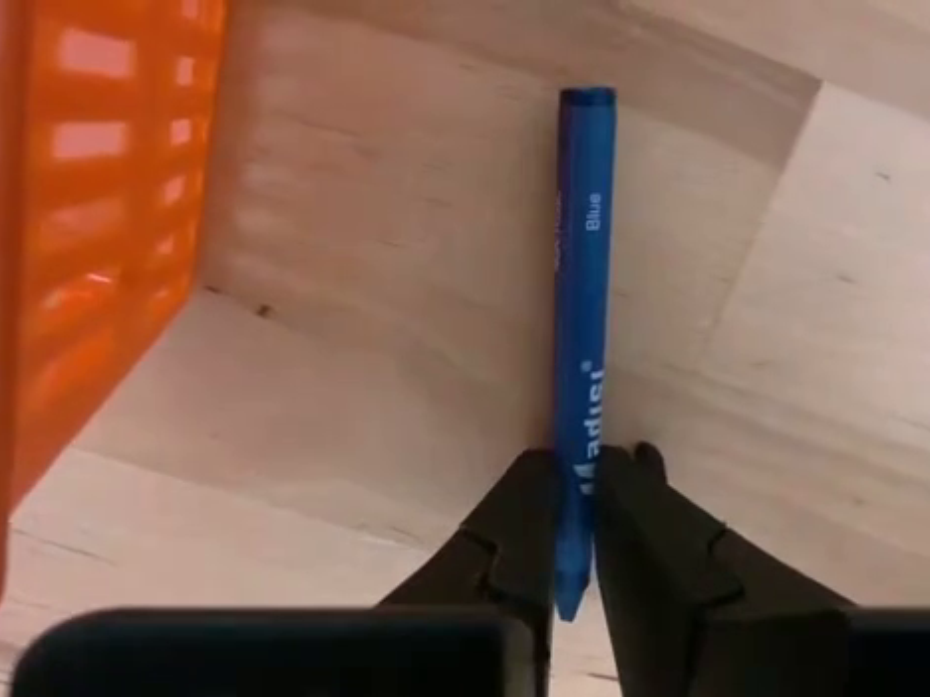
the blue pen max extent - 80 mm
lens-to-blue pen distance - 80 mm
